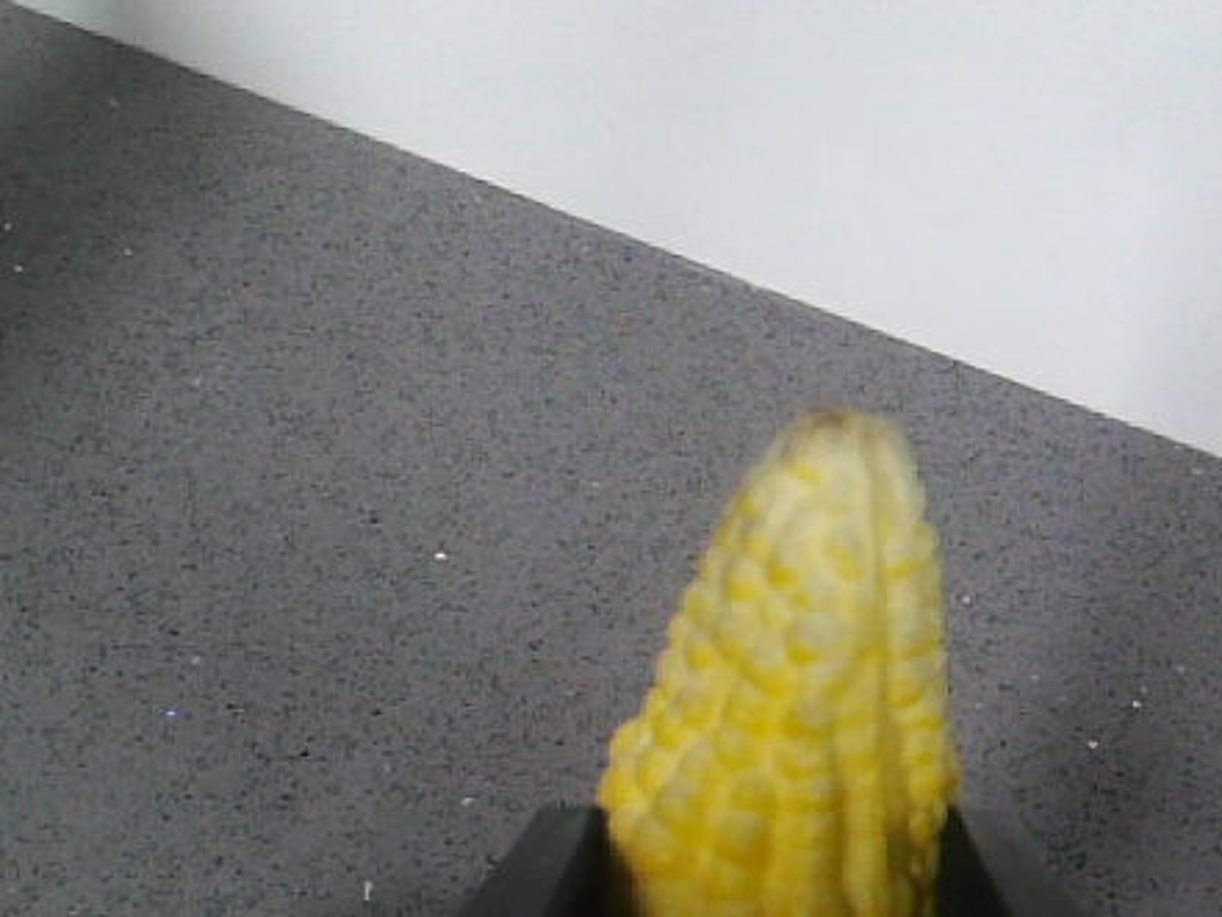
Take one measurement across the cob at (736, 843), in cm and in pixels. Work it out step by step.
Actual size ~ 2.5 cm
Endpoints: (613, 843), (934, 844)
Apparent size = sqrt((934 - 613)**2 + (844 - 843)**2) = 321 px
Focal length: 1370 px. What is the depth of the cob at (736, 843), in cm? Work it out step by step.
Distance = focal length * actual size / apparent size = 1370 * 2.5 / 321 = 10.7 cm
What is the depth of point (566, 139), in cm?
58.5
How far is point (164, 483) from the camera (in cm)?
52.6
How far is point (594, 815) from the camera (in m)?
0.113
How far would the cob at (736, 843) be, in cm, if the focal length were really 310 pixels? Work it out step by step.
Distance = focal length * actual size / apparent size = 310 * 2.5 / 321 = 2.4 cm
